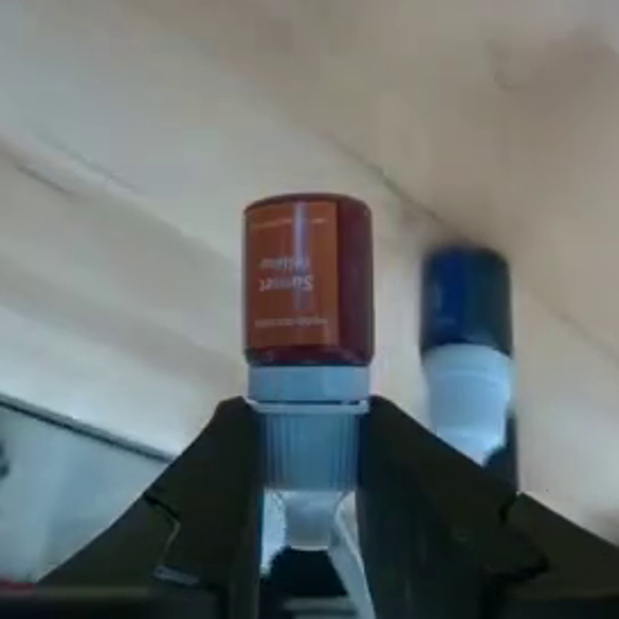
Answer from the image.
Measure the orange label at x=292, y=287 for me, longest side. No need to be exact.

roughly 2 cm

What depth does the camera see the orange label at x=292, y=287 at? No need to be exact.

roughly 10 cm

